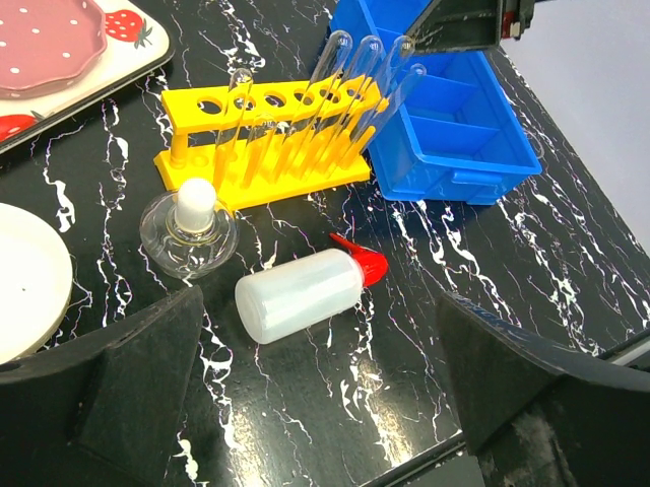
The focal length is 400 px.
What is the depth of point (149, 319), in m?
0.11
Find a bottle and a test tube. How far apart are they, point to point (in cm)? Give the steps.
Bottle: at (280, 299), depth ≈ 31.7 cm
Test tube: at (226, 136), depth ≈ 34.4 cm
Gap in the image plane ≈ 14.7 cm
Depth gap = 34.4 − 31.7 = 2.7 cm
Straight-line distance = √(gap in the image plane² + depth gap²) = √(14.7² + 2.7²) = 14.9 cm
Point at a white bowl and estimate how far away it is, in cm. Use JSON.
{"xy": [35, 258], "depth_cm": 27.9}
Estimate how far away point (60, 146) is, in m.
0.36
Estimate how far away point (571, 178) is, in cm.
68.5
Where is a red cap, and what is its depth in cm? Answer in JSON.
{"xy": [373, 264], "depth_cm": 38.5}
